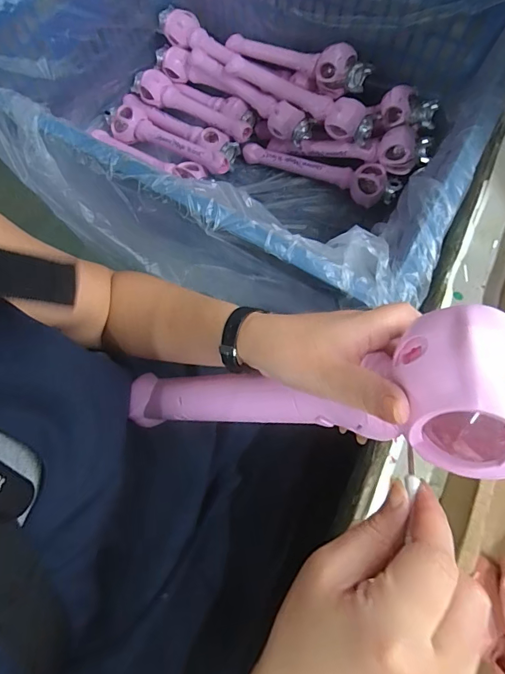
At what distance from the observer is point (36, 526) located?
9.84 inches

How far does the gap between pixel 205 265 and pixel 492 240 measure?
0.353 metres

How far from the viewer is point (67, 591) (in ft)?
0.937

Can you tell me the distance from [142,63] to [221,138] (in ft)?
0.983

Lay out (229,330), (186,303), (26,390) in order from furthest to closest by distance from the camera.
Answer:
(186,303), (229,330), (26,390)

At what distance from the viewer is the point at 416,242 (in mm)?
435

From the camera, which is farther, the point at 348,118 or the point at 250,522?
the point at 348,118

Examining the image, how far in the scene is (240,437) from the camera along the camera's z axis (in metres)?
0.538

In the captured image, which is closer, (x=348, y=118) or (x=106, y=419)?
(x=106, y=419)

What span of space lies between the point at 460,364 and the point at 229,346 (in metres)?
0.144

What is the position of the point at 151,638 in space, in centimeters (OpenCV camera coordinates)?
(-9.1, 24.7, 42.4)

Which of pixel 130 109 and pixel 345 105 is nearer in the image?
pixel 345 105

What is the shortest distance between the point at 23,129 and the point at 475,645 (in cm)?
63.4

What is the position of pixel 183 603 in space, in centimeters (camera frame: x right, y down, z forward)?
(-6.7, 23.2, 44.7)

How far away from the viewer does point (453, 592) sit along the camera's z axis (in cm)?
20.8

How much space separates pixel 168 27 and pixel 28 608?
1052 mm

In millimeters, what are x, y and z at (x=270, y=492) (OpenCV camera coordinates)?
(18, 166, 535)

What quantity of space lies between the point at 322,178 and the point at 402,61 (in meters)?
0.281

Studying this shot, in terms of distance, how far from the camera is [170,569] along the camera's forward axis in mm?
421

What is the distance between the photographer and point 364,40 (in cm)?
70.1

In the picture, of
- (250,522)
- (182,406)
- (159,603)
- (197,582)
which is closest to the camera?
(182,406)

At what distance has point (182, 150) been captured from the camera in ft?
2.696

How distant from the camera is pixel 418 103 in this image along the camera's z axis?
764 millimetres
